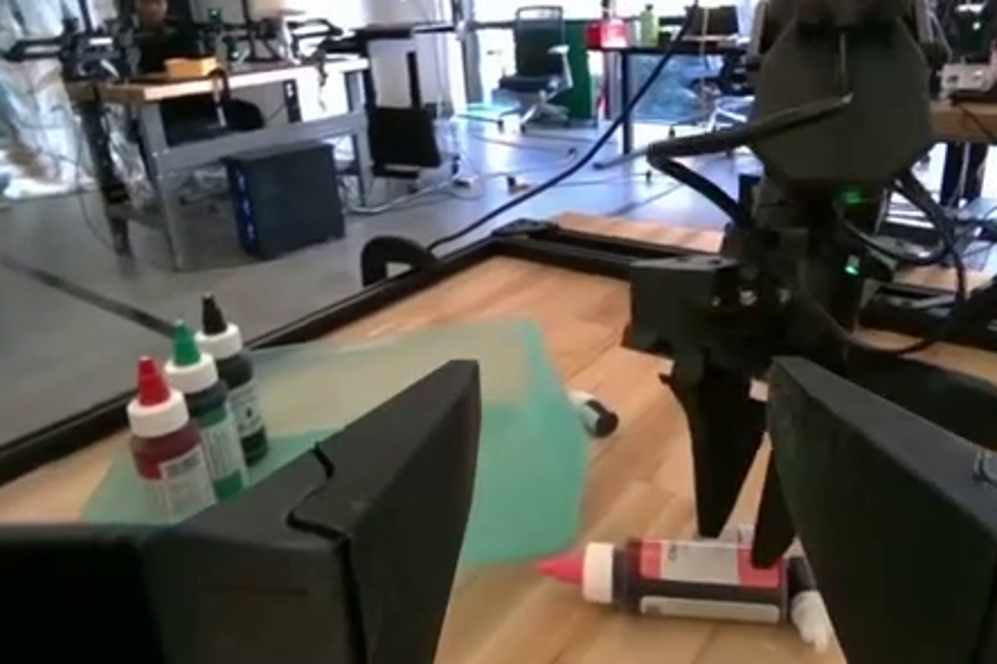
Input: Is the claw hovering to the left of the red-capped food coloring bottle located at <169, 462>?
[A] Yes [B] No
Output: [B] No
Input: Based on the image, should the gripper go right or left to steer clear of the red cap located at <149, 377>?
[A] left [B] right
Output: [B] right
